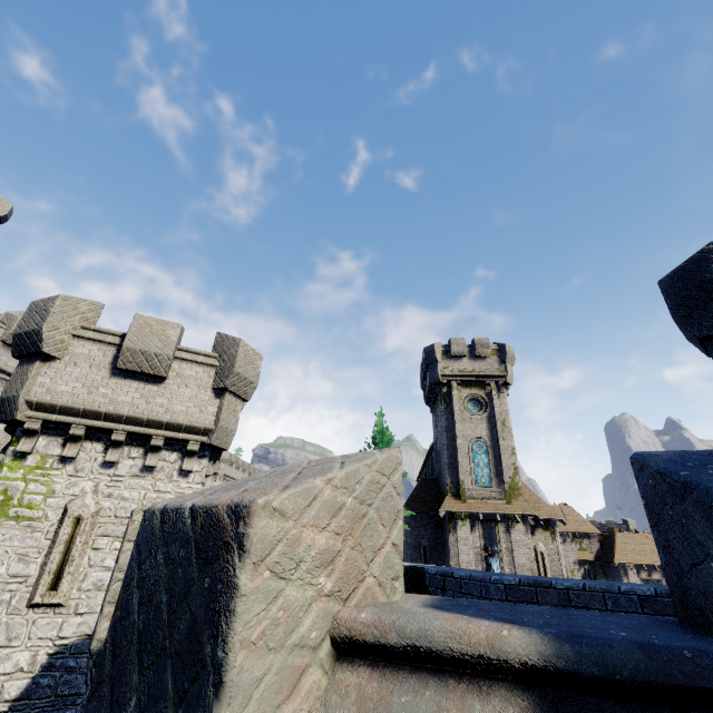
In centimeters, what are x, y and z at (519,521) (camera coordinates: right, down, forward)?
(1194, 1210, 2608)

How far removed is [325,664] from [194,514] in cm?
101

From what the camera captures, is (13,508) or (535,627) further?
(13,508)

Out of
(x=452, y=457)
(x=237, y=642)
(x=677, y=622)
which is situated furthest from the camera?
(x=452, y=457)

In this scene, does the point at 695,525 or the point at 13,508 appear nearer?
the point at 695,525

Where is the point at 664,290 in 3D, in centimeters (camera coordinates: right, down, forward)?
(761, -164, 880)

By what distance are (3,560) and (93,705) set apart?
9.99m

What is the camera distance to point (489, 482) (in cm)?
2811

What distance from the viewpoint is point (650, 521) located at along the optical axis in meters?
2.16

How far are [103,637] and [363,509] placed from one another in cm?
326

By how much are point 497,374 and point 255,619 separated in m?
32.7

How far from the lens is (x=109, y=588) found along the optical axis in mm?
3594

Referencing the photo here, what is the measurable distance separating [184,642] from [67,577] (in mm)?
10344

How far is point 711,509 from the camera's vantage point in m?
1.53

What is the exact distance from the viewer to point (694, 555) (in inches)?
67.2

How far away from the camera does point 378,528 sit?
2.27 metres

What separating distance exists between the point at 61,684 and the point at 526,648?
460 inches

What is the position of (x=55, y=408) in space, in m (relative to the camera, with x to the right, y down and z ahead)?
(-8.22, 1.41, 9.72)

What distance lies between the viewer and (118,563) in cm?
370

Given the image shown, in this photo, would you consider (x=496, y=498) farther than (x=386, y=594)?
Yes

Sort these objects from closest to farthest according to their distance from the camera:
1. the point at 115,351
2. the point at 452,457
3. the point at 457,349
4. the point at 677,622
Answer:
1. the point at 677,622
2. the point at 115,351
3. the point at 452,457
4. the point at 457,349

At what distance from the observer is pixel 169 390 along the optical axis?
1112cm

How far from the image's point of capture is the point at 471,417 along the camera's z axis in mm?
30453
